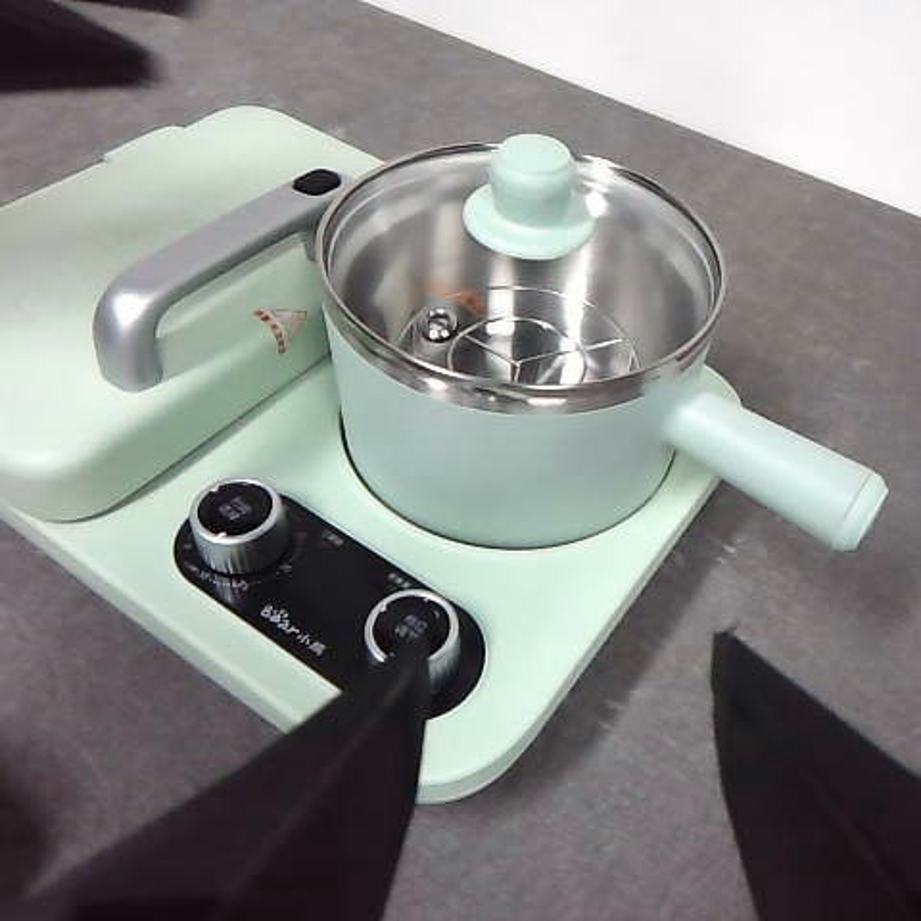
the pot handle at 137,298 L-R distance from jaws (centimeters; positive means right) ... -16.4
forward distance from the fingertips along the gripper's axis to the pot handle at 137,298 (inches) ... 8.9
